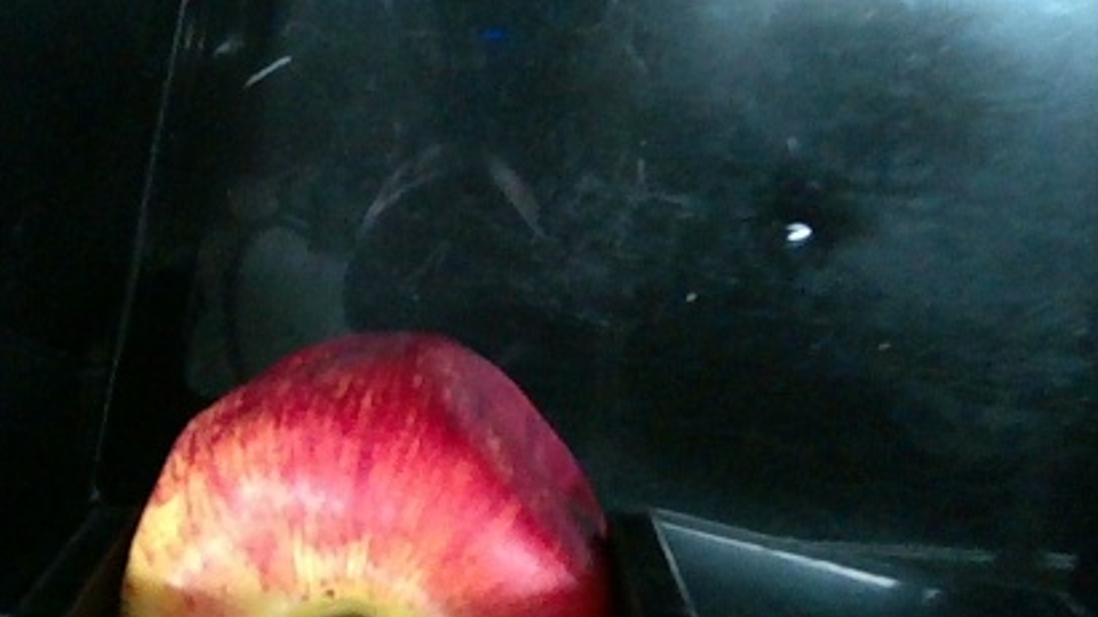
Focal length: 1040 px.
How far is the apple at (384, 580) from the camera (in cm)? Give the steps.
Physical span: about 6.3 cm
Opposite edges: (124, 580), (607, 580)
Span in pixels = 607 - 124 = 483 px
Distance from the camera = focal length * physical span / span in pixels = 1040 * 6.3 / 483 = 13.6 cm
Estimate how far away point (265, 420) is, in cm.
13.5
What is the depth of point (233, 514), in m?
0.13
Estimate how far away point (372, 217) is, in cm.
24.2
